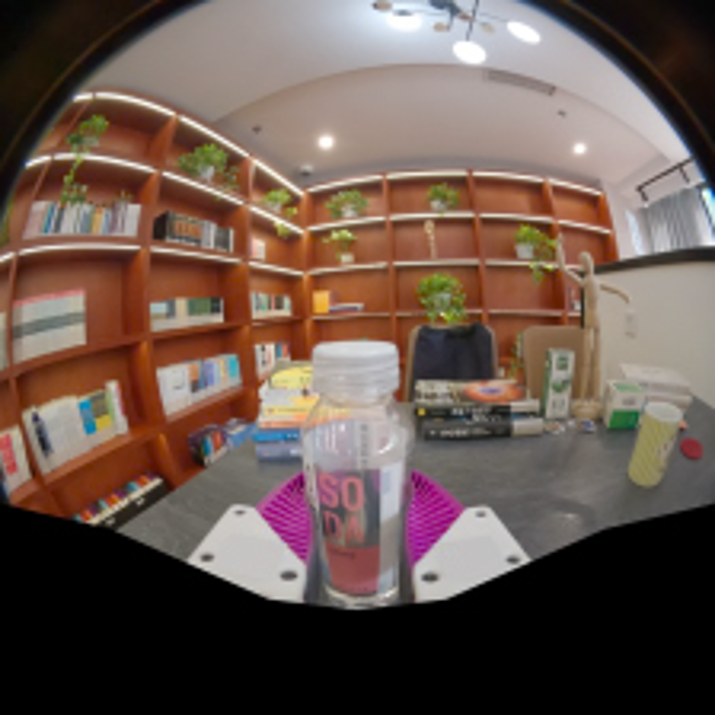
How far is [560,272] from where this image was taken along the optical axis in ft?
6.27

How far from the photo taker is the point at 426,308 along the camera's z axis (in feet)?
7.39

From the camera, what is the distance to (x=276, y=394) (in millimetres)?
451

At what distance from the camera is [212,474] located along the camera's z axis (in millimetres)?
329

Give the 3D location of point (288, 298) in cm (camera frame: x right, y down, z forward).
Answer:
(-68.5, -55.9, 261.9)

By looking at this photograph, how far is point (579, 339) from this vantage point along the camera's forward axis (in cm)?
90.1

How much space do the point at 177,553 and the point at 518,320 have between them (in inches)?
105.29

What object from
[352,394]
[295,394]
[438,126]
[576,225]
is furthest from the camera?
[576,225]

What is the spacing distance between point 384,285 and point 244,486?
7.968 feet

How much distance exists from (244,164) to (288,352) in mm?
1810

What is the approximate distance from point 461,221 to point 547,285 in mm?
1001

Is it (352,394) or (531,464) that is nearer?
(352,394)

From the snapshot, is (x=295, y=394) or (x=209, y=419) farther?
(x=209, y=419)

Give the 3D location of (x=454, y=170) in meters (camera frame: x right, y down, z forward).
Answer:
(0.855, -1.658, 1.978)

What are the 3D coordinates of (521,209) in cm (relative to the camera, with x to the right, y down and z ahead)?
(153.6, -138.8, 202.1)

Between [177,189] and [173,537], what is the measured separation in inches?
69.20

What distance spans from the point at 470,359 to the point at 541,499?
82.8 cm

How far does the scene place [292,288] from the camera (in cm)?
274.8

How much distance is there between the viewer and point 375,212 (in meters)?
2.41

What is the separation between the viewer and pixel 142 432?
0.95 meters

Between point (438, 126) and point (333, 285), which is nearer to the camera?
point (438, 126)

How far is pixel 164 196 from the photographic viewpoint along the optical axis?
3.779 ft

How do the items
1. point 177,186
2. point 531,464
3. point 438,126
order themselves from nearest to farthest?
point 531,464 → point 177,186 → point 438,126
